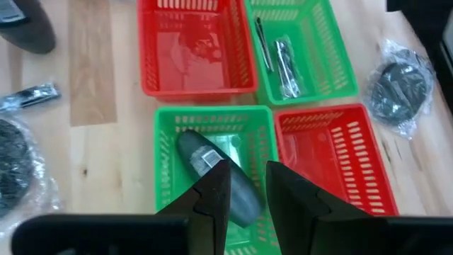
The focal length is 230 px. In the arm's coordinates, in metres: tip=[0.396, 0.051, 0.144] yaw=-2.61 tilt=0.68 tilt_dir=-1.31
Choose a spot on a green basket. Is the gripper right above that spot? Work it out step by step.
Green basket: at (299, 20)
Where the gripper would land: (207, 184)
Error right in the image ~ 0.125 m
Error up in the image ~ 0.232 m
Image right, in the arm's axes = (cos(yaw), sin(yaw)) = (cos(-2.61), sin(-2.61)) = (-0.862, -0.507)
Image up, in the arm's axes = (-sin(yaw), cos(yaw)) = (0.507, -0.862)
Move = error right * image right + error up * image up = 0.125 * (-0.862, -0.507) + 0.232 * (0.507, -0.862) = (0.010, -0.263) m
Goal = tip + move = (0.396, 0.051) + (0.010, -0.263) = (0.406, -0.212) m
Length of the move = sqrt(0.010**2 + (-0.263)**2) = 0.263 m
Lined up (within 0.02 m)? 0.263 >= 0.02, so no
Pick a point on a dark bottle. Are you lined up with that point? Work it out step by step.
Dark bottle: at (25, 27)
Where the gripper would land: (207, 184)
Error right in the image ~ -0.178 m
Error up in the image ~ 0.135 m
Image right, in the arm's axes = (cos(yaw), sin(yaw)) = (cos(-2.61), sin(-2.61)) = (-0.862, -0.507)
Image up, in the arm's axes = (-sin(yaw), cos(yaw)) = (0.507, -0.862)
Move = error right * image right + error up * image up = -0.178 * (-0.862, -0.507) + 0.135 * (0.507, -0.862) = (0.222, -0.026) m
Goal = tip + move = (0.396, 0.051) + (0.222, -0.026) = (0.618, 0.025) m
Length of the move = sqrt(0.222**2 + (-0.026)**2) = 0.224 m
Lined up (within 0.02 m)? 0.224 >= 0.02, so no
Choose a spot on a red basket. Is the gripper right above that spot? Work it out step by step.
Red basket: at (329, 151)
Where the gripper would land: (207, 184)
Error right in the image ~ 0.157 m
Error up in the image ~ 0.044 m
Image right, in the arm's axes = (cos(yaw), sin(yaw)) = (cos(-2.61), sin(-2.61)) = (-0.862, -0.507)
Image up, in the arm's axes = (-sin(yaw), cos(yaw)) = (0.507, -0.862)
Move = error right * image right + error up * image up = 0.157 * (-0.862, -0.507) + 0.044 * (0.507, -0.862) = (-0.113, -0.118) m
Goal = tip + move = (0.396, 0.051) + (-0.113, -0.118) = (0.283, -0.067) m
Length of the move = sqrt((-0.113)**2 + (-0.118)**2) = 0.163 m
Lined up (within 0.02 m)? 0.163 >= 0.02, so no
